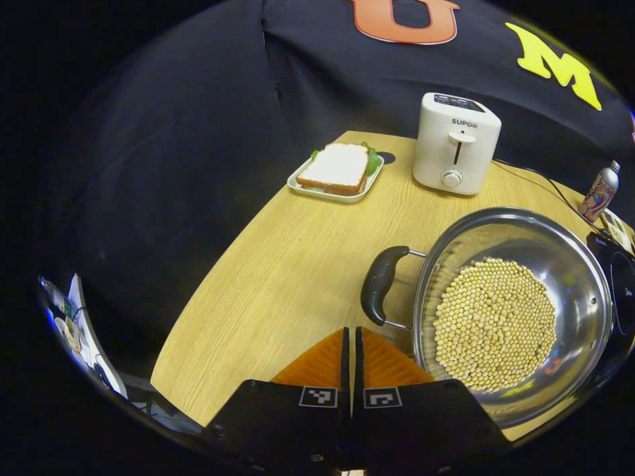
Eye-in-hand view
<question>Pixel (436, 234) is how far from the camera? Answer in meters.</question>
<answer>0.250m</answer>
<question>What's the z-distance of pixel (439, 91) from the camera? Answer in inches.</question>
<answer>13.7in</answer>
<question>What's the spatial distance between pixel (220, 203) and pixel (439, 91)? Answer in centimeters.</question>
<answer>68.4cm</answer>
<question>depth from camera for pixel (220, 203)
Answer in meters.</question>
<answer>0.589m</answer>
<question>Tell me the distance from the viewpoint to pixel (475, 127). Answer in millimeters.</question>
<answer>186mm</answer>
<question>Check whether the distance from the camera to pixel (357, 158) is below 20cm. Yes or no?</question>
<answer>No</answer>
